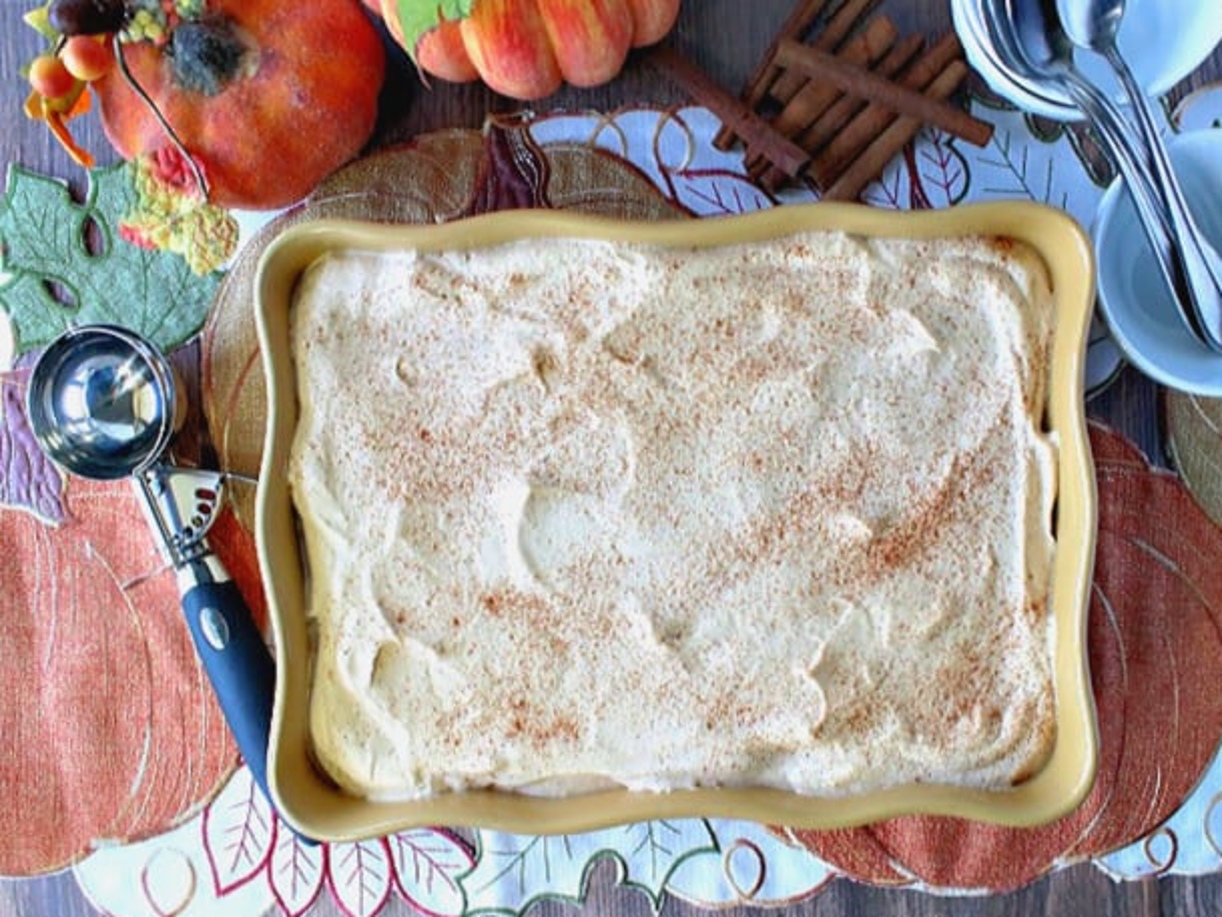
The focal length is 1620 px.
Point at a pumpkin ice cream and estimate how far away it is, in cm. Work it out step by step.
Location: (681, 516)
Edges: (301, 516), (1048, 510)
Size in pixels = √((1048 − 301)² + (516 − 510)²) = 747 px
True size ≈ 28.8 cm
Distance from the camera = focal length × true size / size in pixels = 1620 × 28.8 / 747 = 62.5 cm
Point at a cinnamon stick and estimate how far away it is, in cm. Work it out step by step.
Location: (881, 91)
Edges: (779, 49), (990, 135)
Size in pixels = √((990 − 779)² + (135 − 49)²) = 228 px
True size ≈ 9.3 cm
Distance from the camera = focal length × true size / size in pixels = 1620 × 9.3 / 228 = 66.1 cm
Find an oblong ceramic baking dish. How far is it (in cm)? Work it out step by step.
Location: (629, 805)
Edges: (261, 570), (1092, 498)
Size in pixels = √((1092 − 261)² + (570 − 498)²) = 834 px
True size ≈ 31.5 cm
Distance from the camera = focal length × true size / size in pixels = 1620 × 31.5 / 834 = 61.2 cm
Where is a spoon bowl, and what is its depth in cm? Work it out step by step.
Location: (103, 402)
Edges: (69, 332), (137, 472)
Size in pixels = √((137 − 69)² + (472 − 332)²) = 156 px
True size ≈ 6.4 cm
Distance from the camera = focal length × true size / size in pixels = 1620 × 6.4 / 156 = 66.5 cm
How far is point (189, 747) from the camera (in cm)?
67.7
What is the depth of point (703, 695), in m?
0.625
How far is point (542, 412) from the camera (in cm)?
62.4
